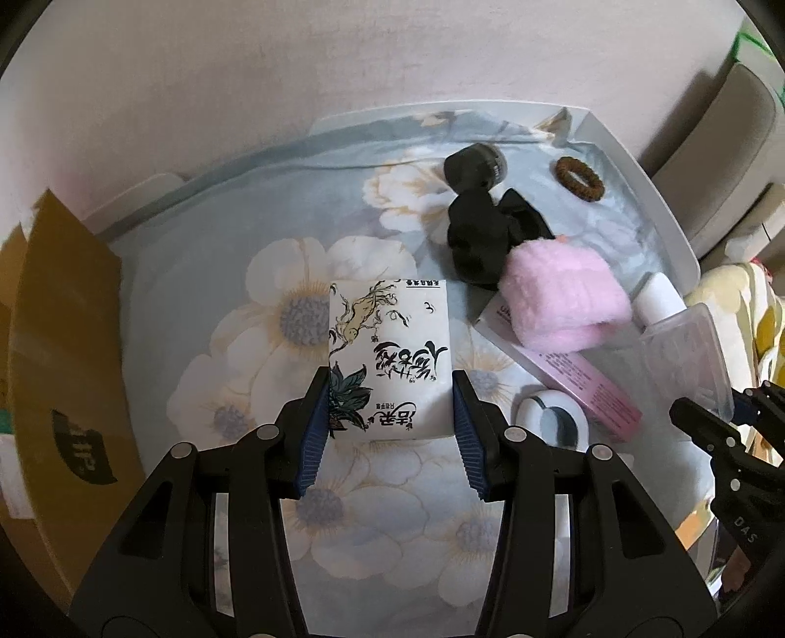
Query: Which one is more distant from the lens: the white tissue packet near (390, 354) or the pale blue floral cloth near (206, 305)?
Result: the pale blue floral cloth
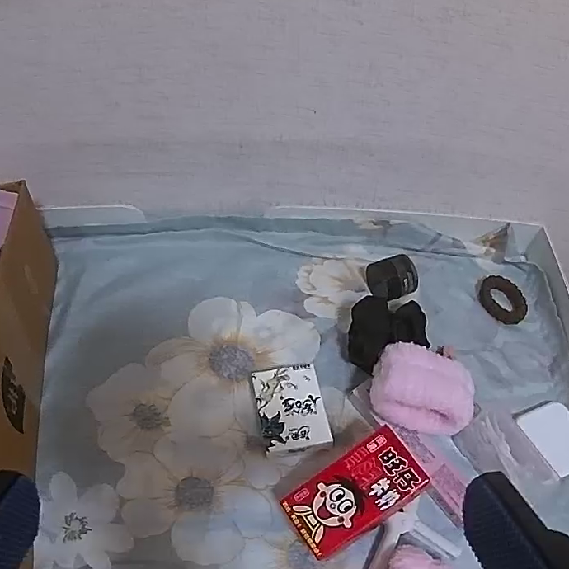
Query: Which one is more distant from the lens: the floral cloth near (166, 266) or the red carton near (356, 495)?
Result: the floral cloth
